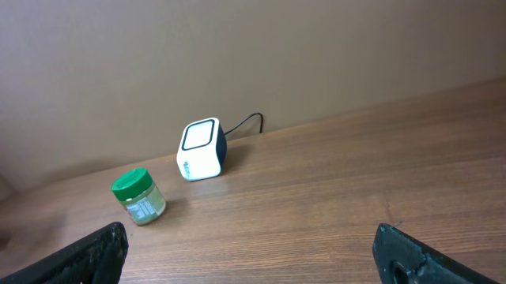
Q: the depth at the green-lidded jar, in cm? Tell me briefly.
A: The camera is 42.8 cm from the green-lidded jar.
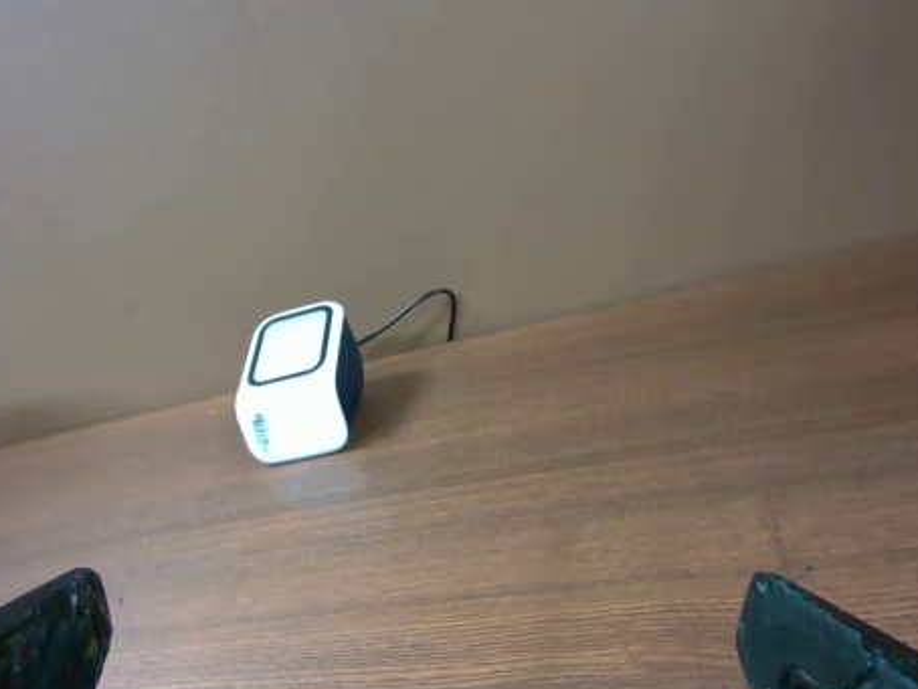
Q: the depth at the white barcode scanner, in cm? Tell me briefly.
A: The camera is 52.3 cm from the white barcode scanner.
